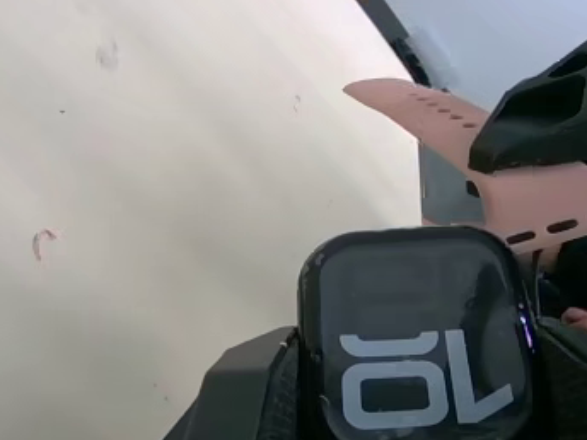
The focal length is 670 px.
Query: Compare the depth of the watch near (417, 377) and the point at (562, 77). Which is farther?
Result: The more distant is the point at (562, 77).
Query: distance from the watch near (417, 377) to the point at (562, 77), in cm?
Result: Looks like 6.3 centimeters.
Query: From the point at (335, 374), how far is the point at (447, 330), in cm?
Result: approx 1.7 centimeters
Query: How much farther from the viewer is the point at (299, 120) than the point at (335, 374), in cm?
Result: The point at (299, 120) is farther by 35.1 centimeters.
